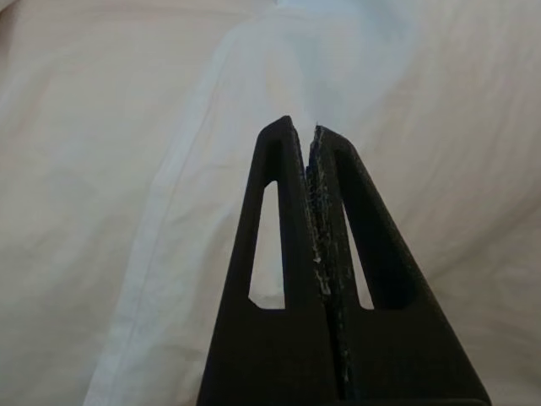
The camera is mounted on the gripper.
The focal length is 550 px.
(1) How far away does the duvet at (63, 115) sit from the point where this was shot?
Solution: In camera coordinates, the duvet at (63, 115) has a depth of 304 millimetres.
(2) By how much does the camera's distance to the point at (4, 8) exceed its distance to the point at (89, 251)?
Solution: The distance from the camera to the point at (4, 8) exceeds that to the point at (89, 251) by 81 millimetres.
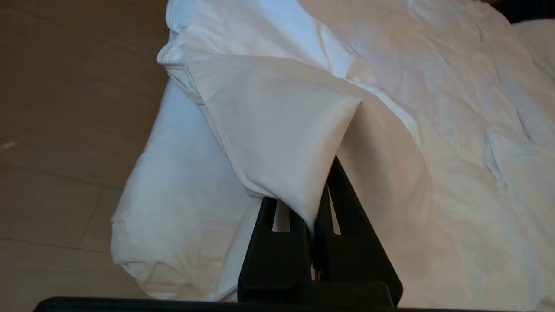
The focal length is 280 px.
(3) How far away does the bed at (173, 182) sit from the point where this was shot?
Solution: In camera coordinates, the bed at (173, 182) has a depth of 426 millimetres.
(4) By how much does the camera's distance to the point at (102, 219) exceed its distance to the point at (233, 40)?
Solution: The distance from the camera to the point at (102, 219) exceeds that to the point at (233, 40) by 302 millimetres.
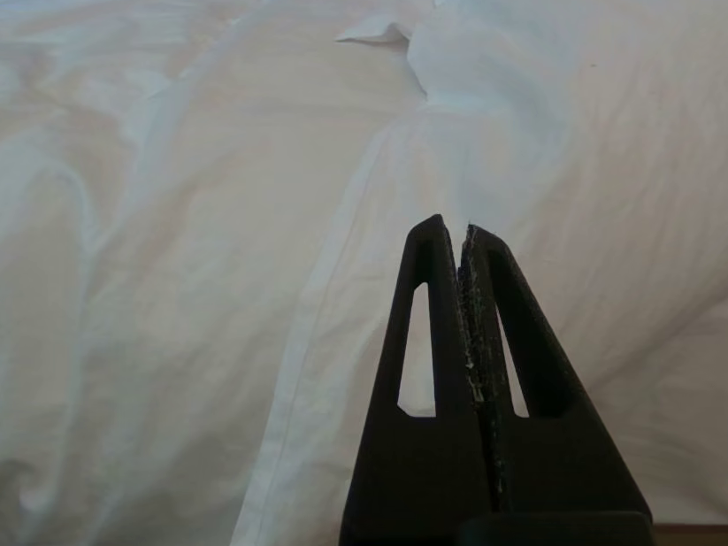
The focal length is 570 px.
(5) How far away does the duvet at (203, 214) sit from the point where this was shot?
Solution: In camera coordinates, the duvet at (203, 214) has a depth of 319 millimetres.
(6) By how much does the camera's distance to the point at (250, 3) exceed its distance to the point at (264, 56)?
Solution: The distance from the camera to the point at (250, 3) exceeds that to the point at (264, 56) by 116 millimetres.
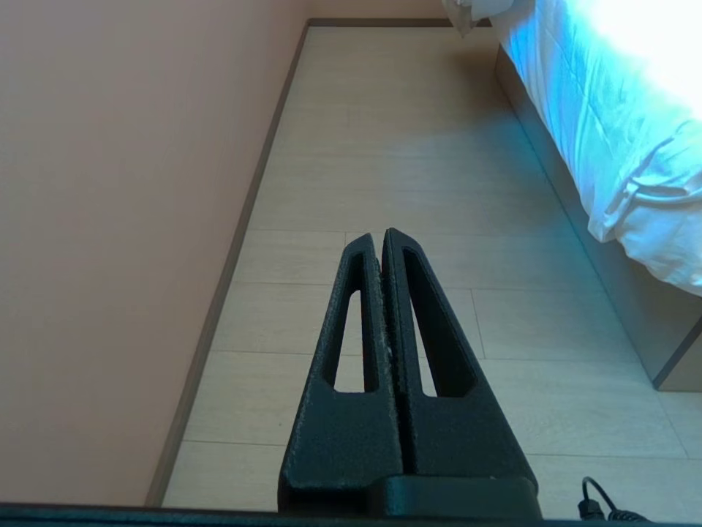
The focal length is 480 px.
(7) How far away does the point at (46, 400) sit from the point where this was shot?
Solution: In camera coordinates, the point at (46, 400) has a depth of 479 millimetres.
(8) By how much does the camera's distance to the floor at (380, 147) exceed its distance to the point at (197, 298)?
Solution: The distance from the camera to the floor at (380, 147) exceeds that to the point at (197, 298) by 655 millimetres.
